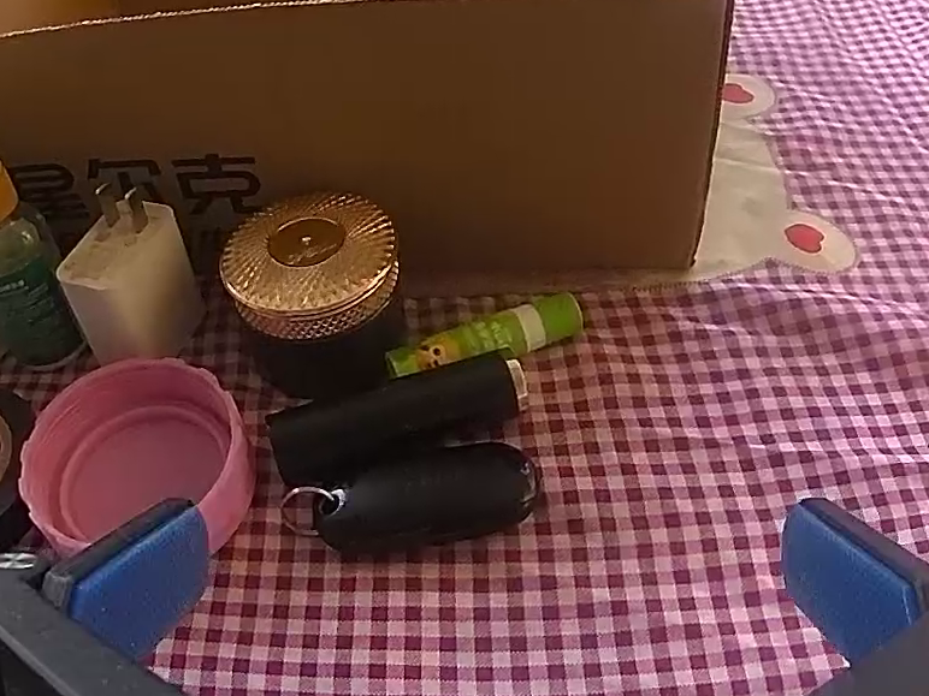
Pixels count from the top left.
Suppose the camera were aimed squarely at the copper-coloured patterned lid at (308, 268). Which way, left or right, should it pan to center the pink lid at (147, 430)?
left
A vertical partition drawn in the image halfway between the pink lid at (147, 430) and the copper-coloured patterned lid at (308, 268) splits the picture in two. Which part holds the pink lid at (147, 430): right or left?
left
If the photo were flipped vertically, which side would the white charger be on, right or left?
left
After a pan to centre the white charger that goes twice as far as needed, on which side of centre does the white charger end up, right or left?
right
